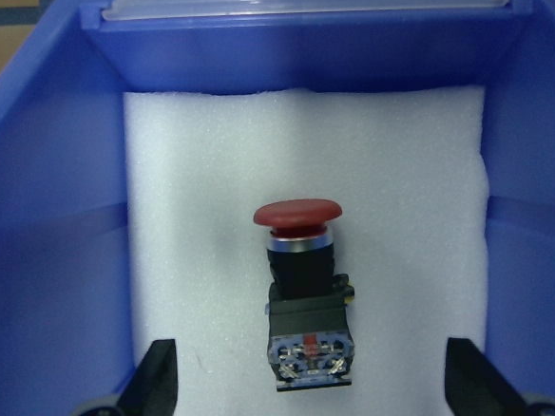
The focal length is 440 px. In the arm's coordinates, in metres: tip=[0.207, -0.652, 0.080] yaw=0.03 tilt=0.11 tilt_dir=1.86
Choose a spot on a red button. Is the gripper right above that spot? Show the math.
Red button: at (302, 292)
Where the gripper would land: (312, 325)
Gap right in the image ≈ -0.004 m
Gap up in the image ≈ 0.014 m
Image right, in the arm's axes = (cos(yaw), sin(yaw)) = (cos(0.03), sin(0.03)) = (1.000, 0.030)
Image up, in the arm's axes = (-sin(yaw), cos(yaw)) = (-0.030, 1.000)
Move = gap right × image right + gap up × image up = -0.004 × (1.000, 0.030) + 0.014 × (-0.030, 1.000) = (-0.004, 0.014) m
Goal = tip + move = (0.207, -0.652) + (-0.004, 0.014) = (0.203, -0.638) m
Length of the move = √((-0.004)² + 0.014²) = 0.015 m
Lined up (within 0.02 m)? 0.015 < 0.02, so yes
